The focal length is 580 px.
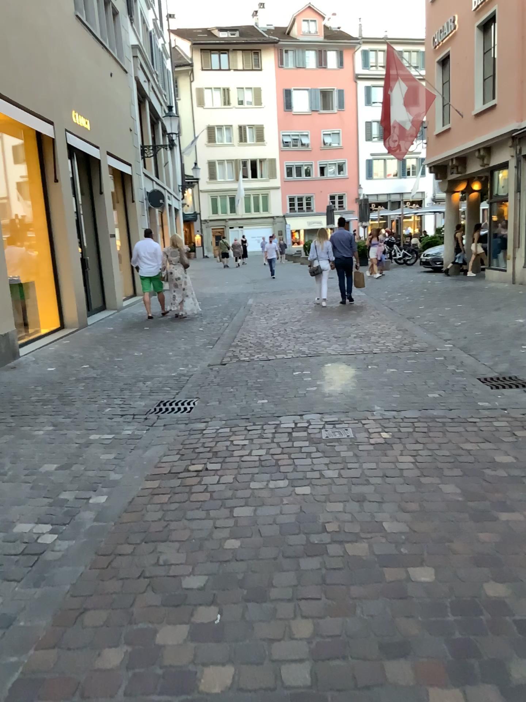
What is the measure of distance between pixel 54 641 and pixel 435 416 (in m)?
3.02

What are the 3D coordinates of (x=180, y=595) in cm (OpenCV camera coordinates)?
(-32, 99, 228)

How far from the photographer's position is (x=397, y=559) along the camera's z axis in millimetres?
2398

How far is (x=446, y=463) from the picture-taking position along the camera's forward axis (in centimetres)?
336

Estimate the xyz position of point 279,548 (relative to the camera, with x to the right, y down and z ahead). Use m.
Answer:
(0.08, 0.90, 2.56)

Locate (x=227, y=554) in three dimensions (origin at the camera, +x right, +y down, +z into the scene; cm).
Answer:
(-15, 92, 255)

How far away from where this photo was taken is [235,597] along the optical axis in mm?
2221

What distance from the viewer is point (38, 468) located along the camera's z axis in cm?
371

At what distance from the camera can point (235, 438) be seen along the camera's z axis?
4.07 m

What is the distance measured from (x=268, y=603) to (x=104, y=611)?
0.63 meters

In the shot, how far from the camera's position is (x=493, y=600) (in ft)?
6.85

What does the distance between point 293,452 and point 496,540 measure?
1.49m

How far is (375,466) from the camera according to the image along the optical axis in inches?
134

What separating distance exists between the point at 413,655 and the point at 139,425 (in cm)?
306

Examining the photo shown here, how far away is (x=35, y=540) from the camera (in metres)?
2.83

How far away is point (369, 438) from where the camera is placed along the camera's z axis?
3875mm

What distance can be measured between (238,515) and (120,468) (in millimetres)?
1085
